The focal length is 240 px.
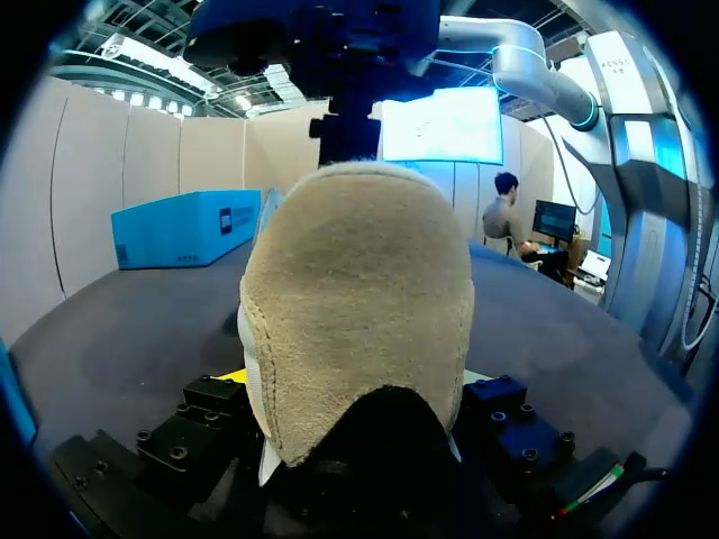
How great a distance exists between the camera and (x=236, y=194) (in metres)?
0.496

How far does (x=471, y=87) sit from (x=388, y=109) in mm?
785

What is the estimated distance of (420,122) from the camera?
1612mm

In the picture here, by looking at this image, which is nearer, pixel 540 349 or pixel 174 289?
pixel 540 349

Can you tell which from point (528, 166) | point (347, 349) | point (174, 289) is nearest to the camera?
point (347, 349)

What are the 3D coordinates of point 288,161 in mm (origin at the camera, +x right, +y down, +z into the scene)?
(-742, -1227, 2272)

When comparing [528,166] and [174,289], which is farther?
[528,166]

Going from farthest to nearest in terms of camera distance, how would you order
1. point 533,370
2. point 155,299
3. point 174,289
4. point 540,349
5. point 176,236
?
point 176,236
point 174,289
point 155,299
point 540,349
point 533,370

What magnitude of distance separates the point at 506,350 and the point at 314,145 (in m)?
2.508

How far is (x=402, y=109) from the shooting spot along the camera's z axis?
5.437 ft

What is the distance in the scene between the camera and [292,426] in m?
0.053

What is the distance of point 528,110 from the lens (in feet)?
8.056

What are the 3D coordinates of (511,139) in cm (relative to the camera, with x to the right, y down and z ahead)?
(158.0, -138.6, 175.2)

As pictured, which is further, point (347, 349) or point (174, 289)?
point (174, 289)

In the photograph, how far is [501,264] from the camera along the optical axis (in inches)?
16.32

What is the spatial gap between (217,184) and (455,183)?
2.543 metres

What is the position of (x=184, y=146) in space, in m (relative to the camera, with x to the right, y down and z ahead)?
(-1.820, -1.360, 1.736)

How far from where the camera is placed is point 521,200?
198.9 cm

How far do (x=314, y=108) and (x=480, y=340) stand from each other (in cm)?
265.7

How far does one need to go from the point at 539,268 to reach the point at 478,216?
0.788 metres

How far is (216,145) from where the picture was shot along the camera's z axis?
6.628 ft

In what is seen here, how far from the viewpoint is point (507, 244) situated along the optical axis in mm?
1685

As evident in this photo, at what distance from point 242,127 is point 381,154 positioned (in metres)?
1.717
